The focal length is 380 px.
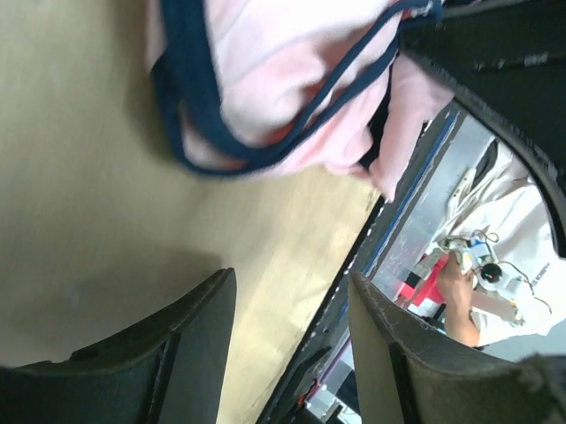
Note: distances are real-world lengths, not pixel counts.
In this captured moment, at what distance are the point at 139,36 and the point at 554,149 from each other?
0.14 m

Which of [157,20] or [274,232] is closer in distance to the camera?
[157,20]

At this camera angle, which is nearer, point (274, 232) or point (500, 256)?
point (274, 232)

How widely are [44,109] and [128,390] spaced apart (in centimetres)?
5.0

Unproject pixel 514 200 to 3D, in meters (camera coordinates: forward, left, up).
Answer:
(1.012, -0.643, 0.033)

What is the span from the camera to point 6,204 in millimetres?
74

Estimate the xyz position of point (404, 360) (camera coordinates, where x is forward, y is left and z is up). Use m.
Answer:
(0.064, -0.021, -0.026)

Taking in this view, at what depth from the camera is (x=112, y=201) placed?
0.304 ft

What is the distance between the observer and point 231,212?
137mm

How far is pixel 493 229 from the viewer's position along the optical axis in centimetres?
101.5

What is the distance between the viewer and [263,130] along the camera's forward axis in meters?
0.12

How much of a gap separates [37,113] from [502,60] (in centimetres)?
14.7

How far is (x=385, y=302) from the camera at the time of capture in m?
0.10

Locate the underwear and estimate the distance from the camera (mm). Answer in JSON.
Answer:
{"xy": [284, 79], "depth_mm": 109}

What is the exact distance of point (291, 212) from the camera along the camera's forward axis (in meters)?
0.18

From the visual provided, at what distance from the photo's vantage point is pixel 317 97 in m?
0.12

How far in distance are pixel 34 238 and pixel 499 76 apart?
0.15 m

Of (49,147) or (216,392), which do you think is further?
(216,392)
